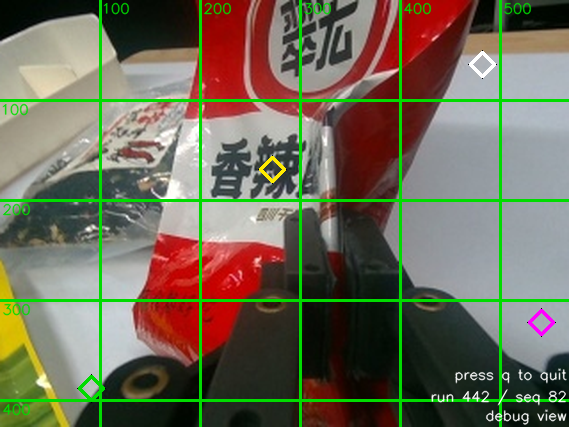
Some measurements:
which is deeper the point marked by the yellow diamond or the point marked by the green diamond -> The point marked by the green diamond.
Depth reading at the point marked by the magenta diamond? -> ~14.9 centimetres.
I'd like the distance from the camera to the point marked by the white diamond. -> ~30.6 centimetres.
